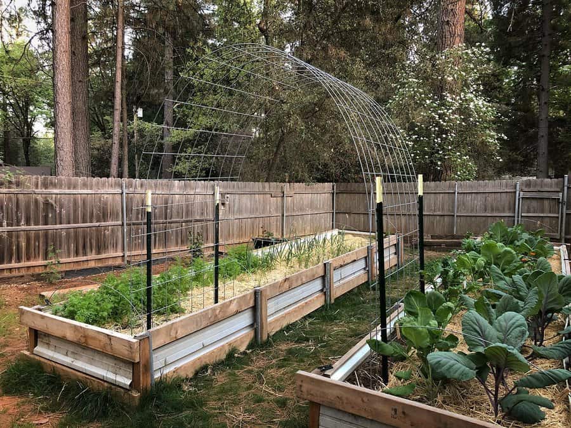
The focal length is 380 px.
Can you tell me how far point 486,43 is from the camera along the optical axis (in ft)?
52.9

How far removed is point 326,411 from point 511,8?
57.1 ft

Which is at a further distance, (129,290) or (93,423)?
(129,290)

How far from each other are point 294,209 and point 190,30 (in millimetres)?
7629

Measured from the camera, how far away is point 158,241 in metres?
7.77

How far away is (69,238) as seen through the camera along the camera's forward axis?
21.1 ft

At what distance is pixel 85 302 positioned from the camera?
116 inches

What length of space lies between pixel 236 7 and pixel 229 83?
2641 mm

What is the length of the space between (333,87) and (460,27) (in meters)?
7.27

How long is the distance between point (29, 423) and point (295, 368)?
1.89 meters

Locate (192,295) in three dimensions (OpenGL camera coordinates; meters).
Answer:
(-0.88, -0.78, -3.66)

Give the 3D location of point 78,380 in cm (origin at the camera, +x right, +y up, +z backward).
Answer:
(-145, -117, -270)

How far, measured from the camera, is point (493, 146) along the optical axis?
10023 millimetres

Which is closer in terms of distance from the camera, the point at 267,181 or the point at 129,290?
the point at 129,290

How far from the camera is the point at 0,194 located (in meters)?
5.57

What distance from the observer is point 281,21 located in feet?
35.2

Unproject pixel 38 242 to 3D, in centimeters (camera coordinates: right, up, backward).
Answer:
(-389, -45, -604)

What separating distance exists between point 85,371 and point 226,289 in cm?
152

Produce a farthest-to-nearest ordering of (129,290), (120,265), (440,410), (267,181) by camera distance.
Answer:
(267,181) → (120,265) → (129,290) → (440,410)

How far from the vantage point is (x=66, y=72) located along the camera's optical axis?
761 cm

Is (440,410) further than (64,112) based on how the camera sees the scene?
No

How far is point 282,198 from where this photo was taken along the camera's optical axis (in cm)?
1034

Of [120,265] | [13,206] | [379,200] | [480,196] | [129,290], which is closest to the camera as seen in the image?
[379,200]
